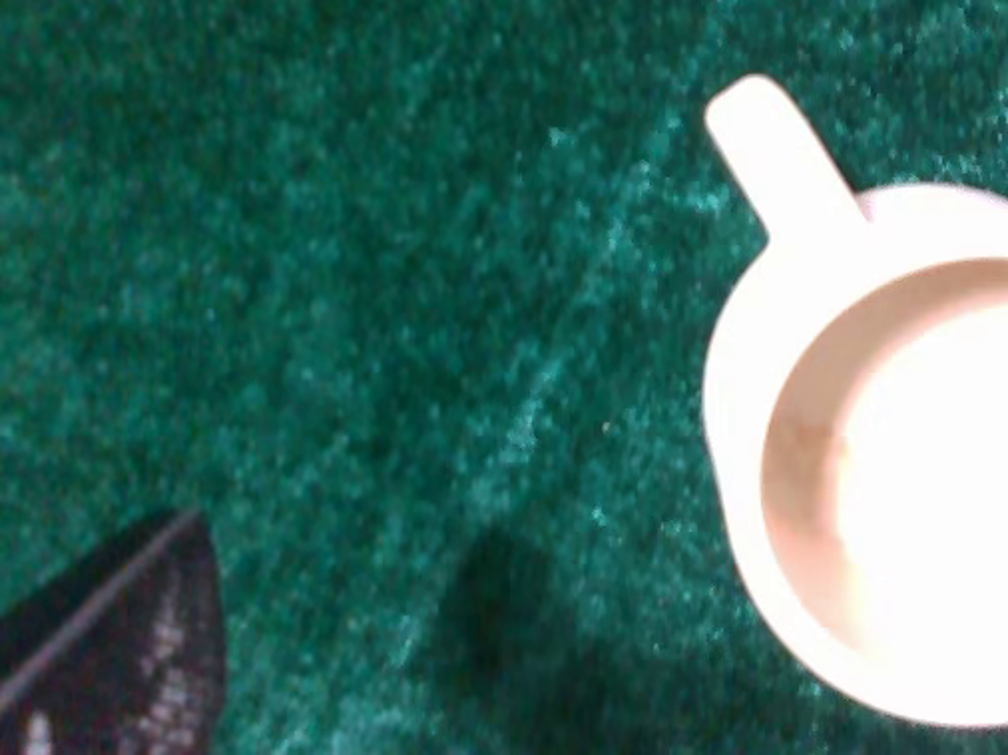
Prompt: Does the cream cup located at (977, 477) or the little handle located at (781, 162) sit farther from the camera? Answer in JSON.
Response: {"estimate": "cream cup"}

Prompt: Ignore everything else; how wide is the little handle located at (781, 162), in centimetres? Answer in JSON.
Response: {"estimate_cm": 1.1}

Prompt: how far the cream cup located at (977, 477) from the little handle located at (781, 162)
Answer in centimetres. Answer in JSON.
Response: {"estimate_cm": 5.6}

